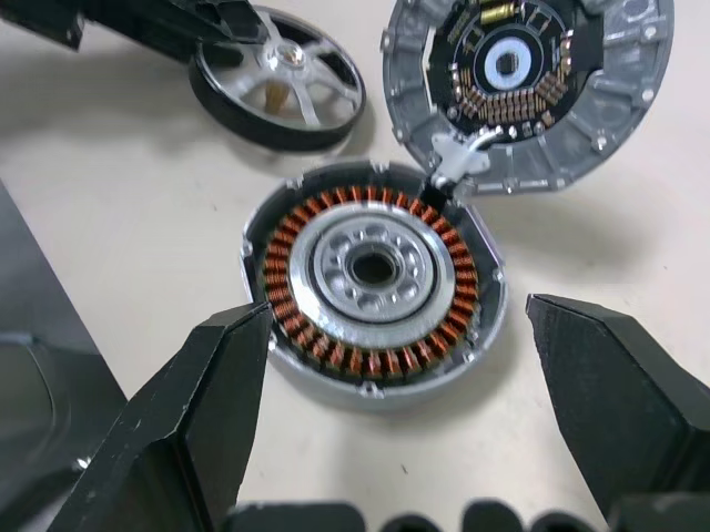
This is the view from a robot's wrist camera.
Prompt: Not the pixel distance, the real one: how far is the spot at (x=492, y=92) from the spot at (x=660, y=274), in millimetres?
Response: 116 mm

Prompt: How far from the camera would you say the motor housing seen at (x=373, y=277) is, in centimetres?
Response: 15.7 cm

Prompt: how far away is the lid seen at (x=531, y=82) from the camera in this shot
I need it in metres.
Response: 0.148 m

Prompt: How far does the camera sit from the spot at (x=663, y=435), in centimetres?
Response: 6.1 cm

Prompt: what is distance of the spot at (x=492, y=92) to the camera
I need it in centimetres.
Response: 15.5 cm

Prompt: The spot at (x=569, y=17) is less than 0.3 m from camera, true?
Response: yes

